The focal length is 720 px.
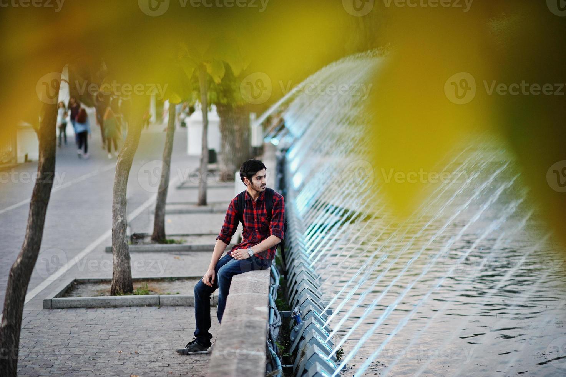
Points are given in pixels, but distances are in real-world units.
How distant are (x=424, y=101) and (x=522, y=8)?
921 millimetres

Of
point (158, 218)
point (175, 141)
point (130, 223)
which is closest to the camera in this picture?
point (158, 218)

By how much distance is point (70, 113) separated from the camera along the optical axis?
26.5 metres

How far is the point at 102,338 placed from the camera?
6285 millimetres

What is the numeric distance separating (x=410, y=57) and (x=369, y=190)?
6.19 meters

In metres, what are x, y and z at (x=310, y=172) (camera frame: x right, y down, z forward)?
(0.61, -0.36, 16.06)

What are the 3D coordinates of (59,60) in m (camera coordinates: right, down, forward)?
(-1.40, -0.80, 4.53)

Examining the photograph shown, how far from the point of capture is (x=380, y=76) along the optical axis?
6.03 m

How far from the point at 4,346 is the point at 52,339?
1677 millimetres

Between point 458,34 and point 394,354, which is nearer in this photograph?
point 458,34

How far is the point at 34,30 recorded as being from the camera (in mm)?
4125

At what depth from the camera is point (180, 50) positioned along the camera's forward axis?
5.69 meters

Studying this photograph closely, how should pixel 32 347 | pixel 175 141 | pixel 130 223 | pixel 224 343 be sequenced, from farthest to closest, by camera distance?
pixel 175 141 → pixel 130 223 → pixel 32 347 → pixel 224 343

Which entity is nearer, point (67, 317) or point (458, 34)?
point (458, 34)

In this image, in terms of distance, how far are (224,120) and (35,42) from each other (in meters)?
15.0

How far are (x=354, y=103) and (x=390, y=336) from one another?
842 cm

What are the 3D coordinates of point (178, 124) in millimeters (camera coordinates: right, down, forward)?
(-7079, -4317, 48719)

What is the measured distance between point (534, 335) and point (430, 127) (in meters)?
2.66

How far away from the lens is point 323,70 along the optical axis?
14633 mm

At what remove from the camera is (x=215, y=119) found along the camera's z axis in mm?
27641

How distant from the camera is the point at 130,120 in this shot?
8242mm

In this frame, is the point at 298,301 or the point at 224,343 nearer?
the point at 224,343

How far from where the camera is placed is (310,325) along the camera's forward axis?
5.37 meters
